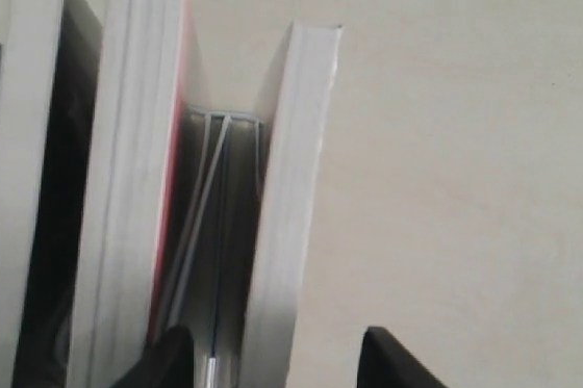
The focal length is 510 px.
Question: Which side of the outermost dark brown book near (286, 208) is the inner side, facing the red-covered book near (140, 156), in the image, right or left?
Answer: Left.

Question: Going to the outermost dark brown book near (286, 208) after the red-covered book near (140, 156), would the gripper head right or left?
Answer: Right.

